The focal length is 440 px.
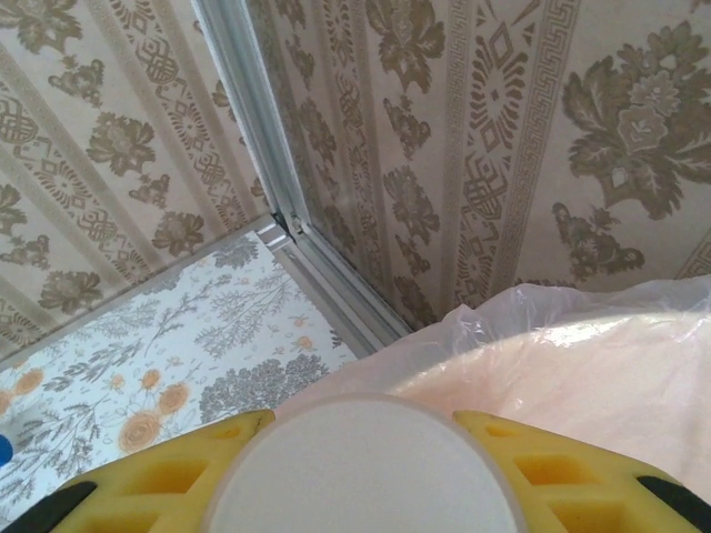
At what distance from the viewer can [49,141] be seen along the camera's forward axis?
1.352 ft

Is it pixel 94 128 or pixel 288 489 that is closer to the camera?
pixel 288 489

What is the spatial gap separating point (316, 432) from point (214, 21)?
0.466 metres

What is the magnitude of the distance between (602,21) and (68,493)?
0.194m

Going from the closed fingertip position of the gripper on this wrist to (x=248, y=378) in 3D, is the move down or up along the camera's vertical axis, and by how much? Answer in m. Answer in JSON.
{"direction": "down", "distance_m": 0.078}

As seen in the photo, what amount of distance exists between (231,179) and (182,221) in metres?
0.082

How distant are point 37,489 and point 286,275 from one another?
0.310m

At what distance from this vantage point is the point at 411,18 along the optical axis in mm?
228

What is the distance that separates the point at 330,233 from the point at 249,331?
173 millimetres

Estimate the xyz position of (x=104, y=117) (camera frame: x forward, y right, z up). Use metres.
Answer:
(0.428, -0.253, 0.149)

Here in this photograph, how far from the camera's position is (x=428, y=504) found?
0.178ft

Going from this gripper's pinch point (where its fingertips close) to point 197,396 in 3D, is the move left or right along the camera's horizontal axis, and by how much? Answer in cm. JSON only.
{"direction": "left", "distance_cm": 16.3}

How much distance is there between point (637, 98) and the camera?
153 millimetres

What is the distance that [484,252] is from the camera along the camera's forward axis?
0.951 ft

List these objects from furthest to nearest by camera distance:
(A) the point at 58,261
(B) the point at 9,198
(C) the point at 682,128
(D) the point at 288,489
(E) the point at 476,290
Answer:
1. (A) the point at 58,261
2. (B) the point at 9,198
3. (E) the point at 476,290
4. (C) the point at 682,128
5. (D) the point at 288,489

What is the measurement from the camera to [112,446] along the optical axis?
1.349 ft

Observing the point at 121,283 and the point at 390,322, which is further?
the point at 121,283

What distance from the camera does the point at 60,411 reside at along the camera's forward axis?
0.442m

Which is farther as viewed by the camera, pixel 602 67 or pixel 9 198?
pixel 9 198

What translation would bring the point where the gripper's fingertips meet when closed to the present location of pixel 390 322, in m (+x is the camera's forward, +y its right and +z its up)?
(0.401, 0.035, -0.029)

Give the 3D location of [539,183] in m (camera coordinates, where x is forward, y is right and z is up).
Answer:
(0.215, 0.090, 0.041)

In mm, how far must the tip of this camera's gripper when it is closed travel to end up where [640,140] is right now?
149

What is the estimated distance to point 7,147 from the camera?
1.297ft

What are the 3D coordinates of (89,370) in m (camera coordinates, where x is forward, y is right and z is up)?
(0.469, -0.294, -0.114)

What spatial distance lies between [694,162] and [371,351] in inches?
13.27

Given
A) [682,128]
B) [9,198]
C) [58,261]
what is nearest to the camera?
[682,128]

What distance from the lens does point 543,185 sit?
0.213 metres
